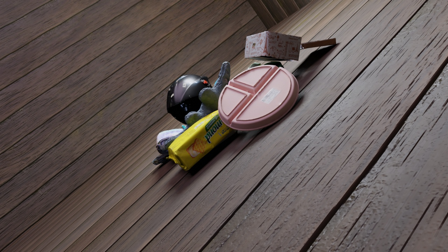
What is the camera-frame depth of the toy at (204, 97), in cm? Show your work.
Edges: (230, 67), (159, 152)
Real size across the view: about 37.1 cm
Apparent size = sqrt((230 - 159)^2 + (152 - 67)^2) = 111 px
Focal length: about 320 px
Distance from the camera = focal length * real size / apparent size = 320 * 37.1 / 111 = 107.0 cm
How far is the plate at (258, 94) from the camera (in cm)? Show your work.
Edges: (219, 98), (297, 97)
Real size across the view: about 21.1 cm
Apparent size = sqrt((297 - 219)^2 + (98 - 97)^2) = 78 px
Distance from the camera = focal length * real size / apparent size = 320 * 21.1 / 78 = 86.6 cm
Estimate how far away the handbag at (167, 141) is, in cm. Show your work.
Edges: (181, 128), (162, 154)
Real size across the view: about 12.3 cm
Apparent size = sqrt((181 - 162)^2 + (154 - 128)^2) = 32 px
Distance from the camera = focal length * real size / apparent size = 320 * 12.3 / 32 = 123.0 cm
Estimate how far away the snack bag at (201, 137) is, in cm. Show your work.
Edges: (173, 161), (222, 121)
Real size across the view: about 18.6 cm
Apparent size = sqrt((222 - 173)^2 + (161 - 121)^2) = 63 px
Distance from the camera = focal length * real size / apparent size = 320 * 18.6 / 63 = 94.5 cm
